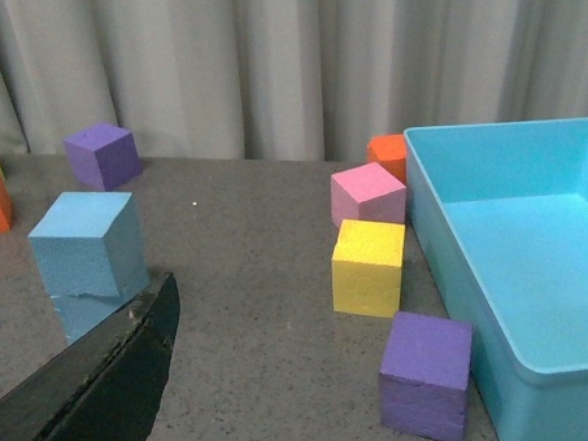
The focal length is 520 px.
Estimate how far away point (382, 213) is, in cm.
54.1
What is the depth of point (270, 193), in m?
0.65
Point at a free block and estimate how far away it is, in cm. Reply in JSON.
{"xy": [425, 366], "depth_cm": 34.5}
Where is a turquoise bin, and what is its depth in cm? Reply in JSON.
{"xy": [528, 210], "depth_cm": 61.1}
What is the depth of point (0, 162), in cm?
72.3
